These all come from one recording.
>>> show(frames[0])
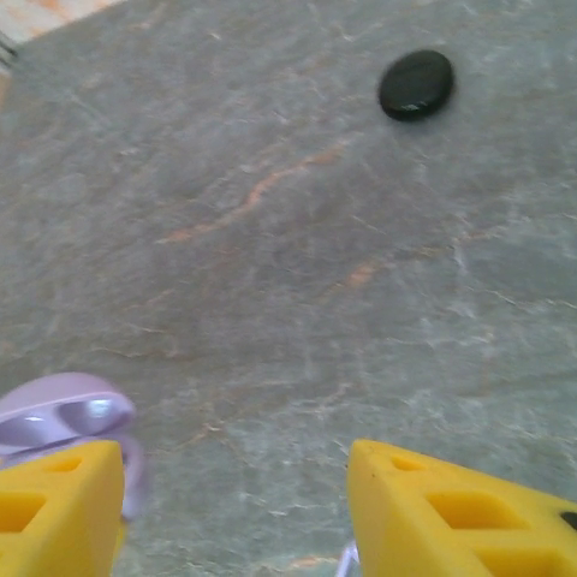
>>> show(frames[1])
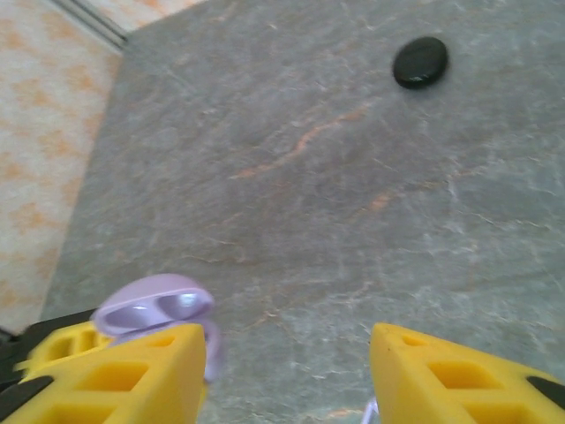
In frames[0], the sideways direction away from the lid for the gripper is right.
